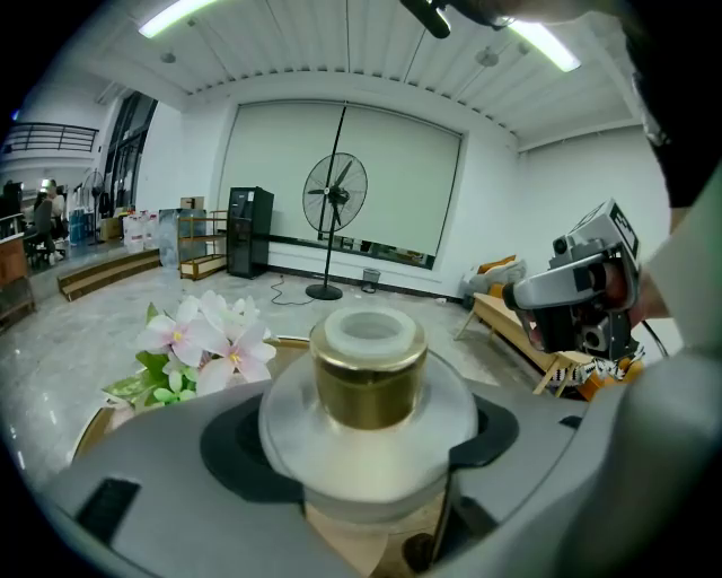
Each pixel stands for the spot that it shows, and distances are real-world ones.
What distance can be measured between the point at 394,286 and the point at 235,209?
2.307 metres

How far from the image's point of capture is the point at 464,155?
1886 millimetres

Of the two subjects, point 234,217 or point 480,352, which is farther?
point 234,217

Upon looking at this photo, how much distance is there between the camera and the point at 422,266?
2.716m

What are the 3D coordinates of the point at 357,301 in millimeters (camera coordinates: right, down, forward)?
(-78, 133, 1915)

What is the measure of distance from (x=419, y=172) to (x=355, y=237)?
1334mm

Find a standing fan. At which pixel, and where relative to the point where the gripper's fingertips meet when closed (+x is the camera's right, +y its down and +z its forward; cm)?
(335,193), offset (-28.5, -99.9, 141.5)

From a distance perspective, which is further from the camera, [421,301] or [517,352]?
[421,301]

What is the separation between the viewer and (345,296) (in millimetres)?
2009

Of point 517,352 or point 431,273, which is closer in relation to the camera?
point 517,352

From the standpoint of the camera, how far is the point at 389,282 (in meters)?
2.464

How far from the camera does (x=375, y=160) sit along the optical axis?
2036 millimetres

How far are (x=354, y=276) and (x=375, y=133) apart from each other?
2.089 m

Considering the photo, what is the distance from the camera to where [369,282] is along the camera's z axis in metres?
2.358

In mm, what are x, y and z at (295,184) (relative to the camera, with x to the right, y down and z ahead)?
(-976, -1500, 2096)

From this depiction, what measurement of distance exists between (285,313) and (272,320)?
15.5cm

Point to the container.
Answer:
(367, 371)

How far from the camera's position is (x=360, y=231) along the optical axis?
237.3 cm

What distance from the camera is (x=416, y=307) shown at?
2102 mm
